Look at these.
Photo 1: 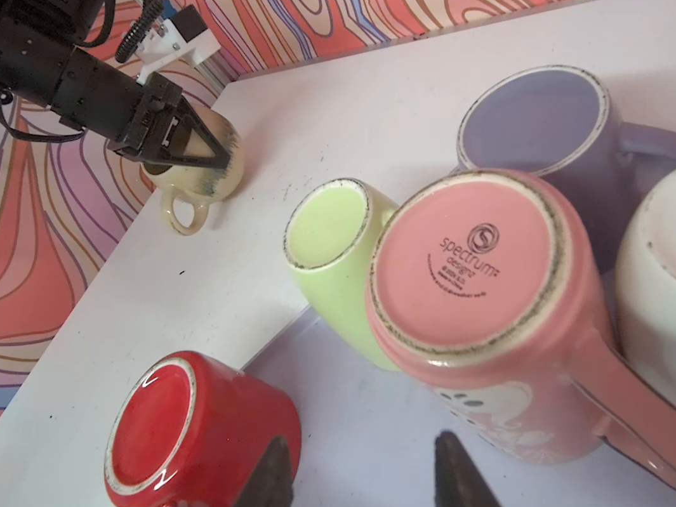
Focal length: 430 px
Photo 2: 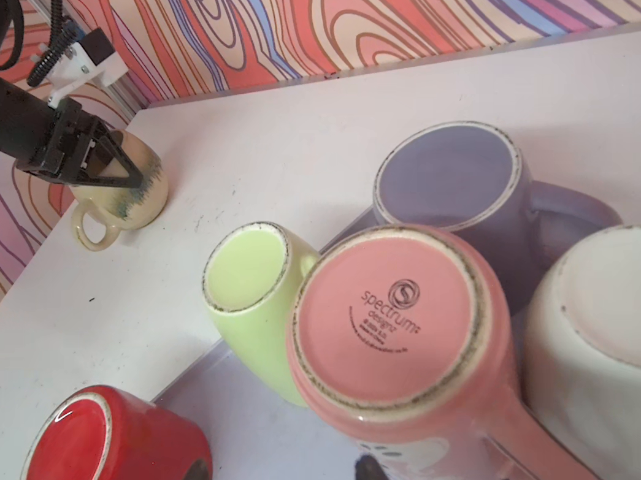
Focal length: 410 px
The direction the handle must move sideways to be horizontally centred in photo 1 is left.
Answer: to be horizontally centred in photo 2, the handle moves right.
